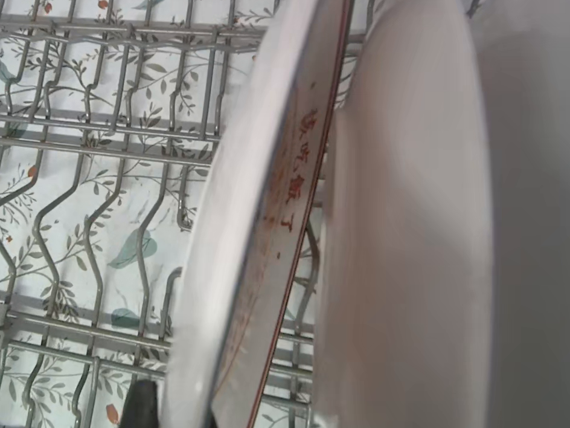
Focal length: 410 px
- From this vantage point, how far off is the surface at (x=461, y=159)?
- I'd estimate 3.2 inches.
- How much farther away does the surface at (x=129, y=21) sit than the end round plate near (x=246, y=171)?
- by 7.3 inches
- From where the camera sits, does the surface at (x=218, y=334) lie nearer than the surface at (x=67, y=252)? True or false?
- true
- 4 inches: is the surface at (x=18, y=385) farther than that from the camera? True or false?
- true
